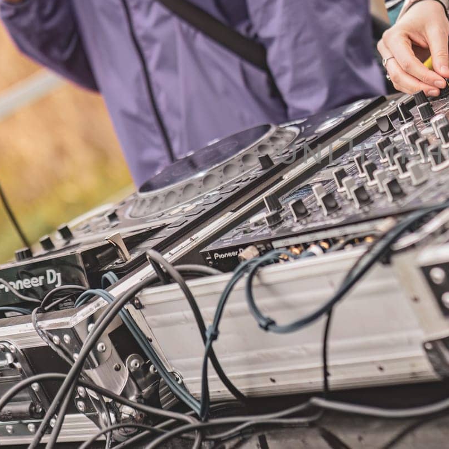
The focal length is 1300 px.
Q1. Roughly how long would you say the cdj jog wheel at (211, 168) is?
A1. Approximately 0.21 meters.

